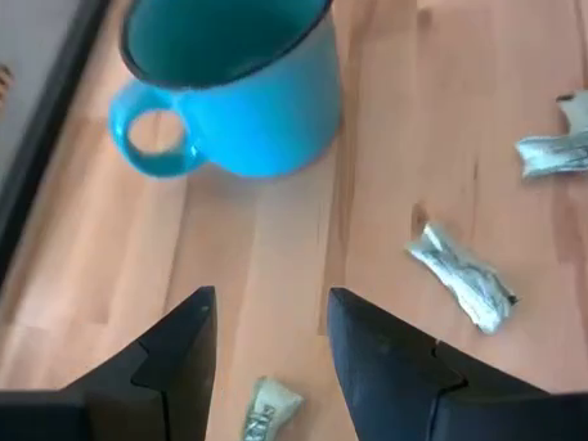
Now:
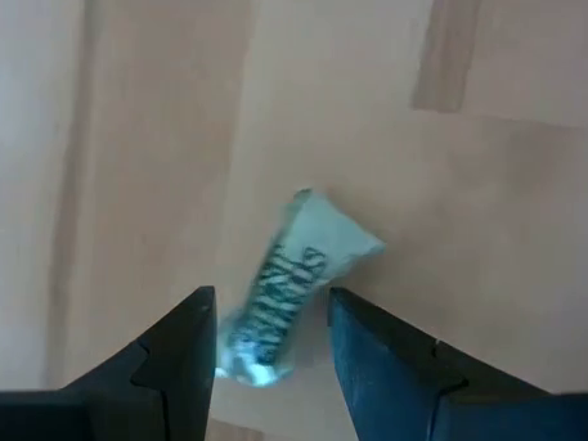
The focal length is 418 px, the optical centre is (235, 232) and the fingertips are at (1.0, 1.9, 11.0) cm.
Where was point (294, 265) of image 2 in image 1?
[259, 415]
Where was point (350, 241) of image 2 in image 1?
[284, 398]
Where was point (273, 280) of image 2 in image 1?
[251, 426]
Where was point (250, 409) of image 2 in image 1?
out of view
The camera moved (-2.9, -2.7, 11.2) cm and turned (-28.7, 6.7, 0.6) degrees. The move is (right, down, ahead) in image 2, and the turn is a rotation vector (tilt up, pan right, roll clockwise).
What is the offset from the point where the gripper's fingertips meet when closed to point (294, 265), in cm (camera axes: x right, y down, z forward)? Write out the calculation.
In image 1: (259, 415)
Lens distortion: small
Corrected for the turn = (259, 415) rotated by (28.7, -6.7, -0.6) degrees = (210, 195)
Shift in x = 210 - 294 = -84 px
Pixels from centre = 210 - 235 = -25 px
Depth = (focal length · move right - pixels from centre · move ahead) / shift = (418 · (-2.9) - (-25) · 11.2) / (-84) = (-1212.2 - (-280)) / (-84) = -932.2 / (-84) = 11.1 cm
Right of the camera = (x - centre x) · depth / focal length = (294 - 235) · 11.1 / 418 = 1.6 cm
Down from the camera = (y - centre y) · depth / focal length = (265 - 232) · 11.1 / 418 = 0.9 cm
Offset = (right, down, depth) - fingertips = (1.6, 0.9, 11.1) - (1.0, 1.9, 11.0) = (0.6, -1.0, 0.1) cm
Would closing now pinch that exact spot? yes
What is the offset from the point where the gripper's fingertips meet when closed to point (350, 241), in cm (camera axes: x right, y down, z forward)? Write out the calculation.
In image 1: (284, 398)
Lens distortion: small
Corrected for the turn = (284, 398) rotated by (28.7, -6.7, -0.6) degrees = (233, 180)
Shift in x = 233 - 350 = -117 px
Pixels from centre = 233 - 235 = -2 px
Depth = (focal length · move right - pixels from centre · move ahead) / shift = (418 · (-2.9) - (-2) · 11.2) / (-117) = (-1212.2 - (-22.4)) / (-117) = -1189.8 / (-117) = 10.2 cm
Right of the camera = (x - centre x) · depth / focal length = (350 - 235) · 10.2 / 418 = 2.8 cm
Down from the camera = (y - centre y) · depth / focal length = (241 - 232) · 10.2 / 418 = 0.2 cm
Offset = (right, down, depth) - fingertips = (2.8, 0.2, 10.2) - (1.0, 1.9, 11.0) = (1.8, -1.7, -0.8) cm
Would closing now pinch that exact spot? no
